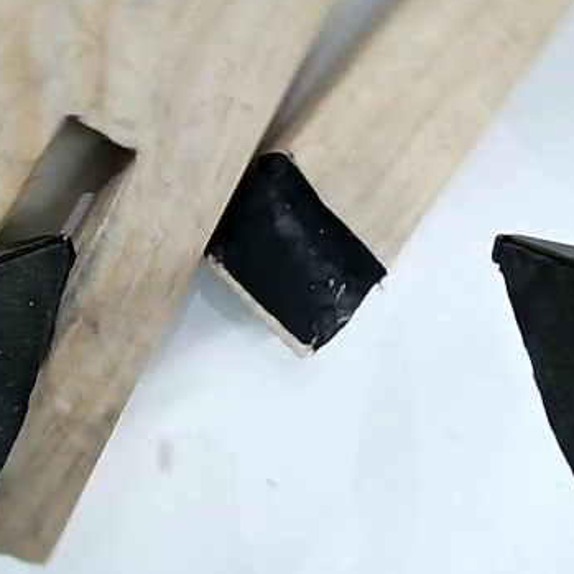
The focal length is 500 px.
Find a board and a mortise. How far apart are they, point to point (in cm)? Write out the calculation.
Board: pixel (323, 212), depth ≈ 10.9 cm
Mortise: pixel (74, 143), depth ≈ 9.3 cm
Offset in the image plane ≈ 4.9 cm
Depth offset = 10.9 - 9.3 = 1.6 cm
Straight-line distance = √(offset in the image plane² + depth offset²) = √(4.9² + 1.6²) = 5.2 cm
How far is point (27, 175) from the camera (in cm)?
8.7
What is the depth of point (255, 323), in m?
0.123
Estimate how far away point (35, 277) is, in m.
0.084
